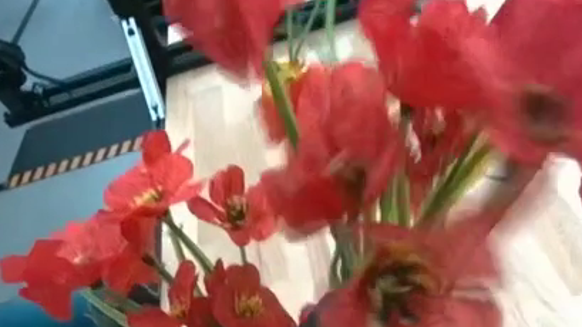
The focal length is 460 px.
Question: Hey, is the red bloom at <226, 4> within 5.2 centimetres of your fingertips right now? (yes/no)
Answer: no

